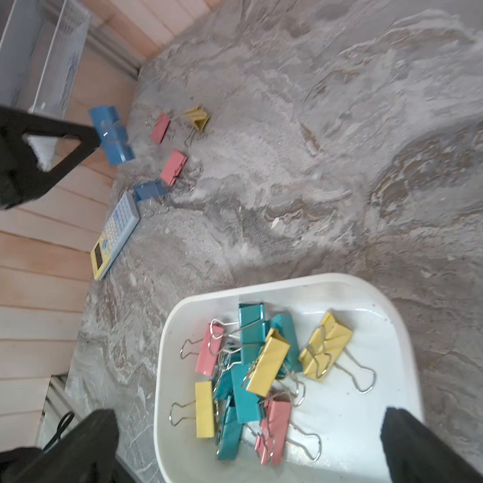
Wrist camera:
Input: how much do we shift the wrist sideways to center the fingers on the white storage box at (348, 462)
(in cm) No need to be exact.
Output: Estimate: 8 centimetres to the right.
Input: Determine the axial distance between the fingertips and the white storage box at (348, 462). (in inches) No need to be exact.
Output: Roughly 3 inches.
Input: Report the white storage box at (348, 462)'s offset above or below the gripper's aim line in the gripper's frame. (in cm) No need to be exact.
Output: Go 15 centimetres down.
